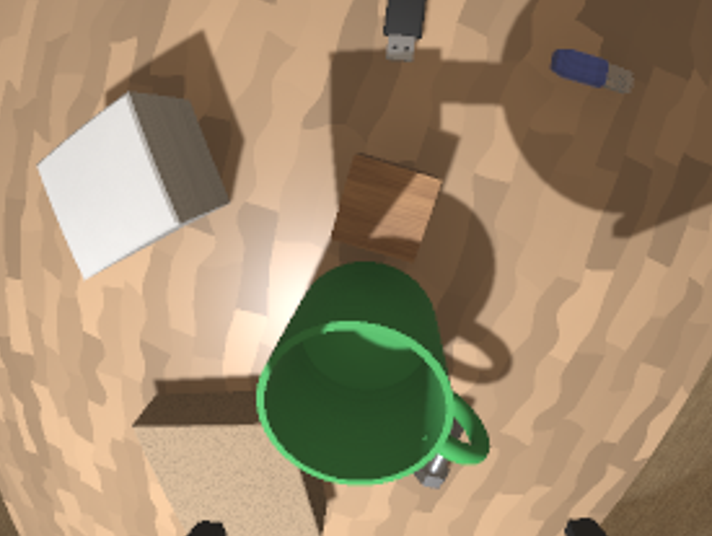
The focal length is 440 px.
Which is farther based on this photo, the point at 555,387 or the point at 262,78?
the point at 555,387

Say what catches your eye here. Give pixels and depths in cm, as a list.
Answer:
- mug [363, 381]: 23.2 cm
- cube [130, 179]: 15.5 cm
- plug [405, 19]: 17.7 cm
- box [229, 467]: 22.0 cm
- block [384, 208]: 17.4 cm
- bolt [436, 467]: 23.2 cm

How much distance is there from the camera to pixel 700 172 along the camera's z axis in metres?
0.185

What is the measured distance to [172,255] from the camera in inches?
8.87

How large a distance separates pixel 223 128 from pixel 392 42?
8.9 centimetres

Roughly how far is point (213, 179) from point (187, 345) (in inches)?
3.89

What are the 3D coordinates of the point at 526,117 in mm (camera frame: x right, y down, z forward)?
(79, -75, 191)

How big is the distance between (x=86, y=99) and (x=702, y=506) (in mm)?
2184

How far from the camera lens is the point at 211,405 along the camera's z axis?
233 millimetres

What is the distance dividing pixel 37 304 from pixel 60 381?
2.32 inches

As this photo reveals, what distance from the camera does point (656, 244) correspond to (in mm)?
199

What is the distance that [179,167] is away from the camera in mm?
173

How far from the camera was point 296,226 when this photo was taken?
0.216 meters

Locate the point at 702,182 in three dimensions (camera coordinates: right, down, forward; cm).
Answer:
(18.9, -5.7, 18.6)

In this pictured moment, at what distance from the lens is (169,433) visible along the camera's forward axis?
0.217 m

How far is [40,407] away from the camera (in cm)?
26.9
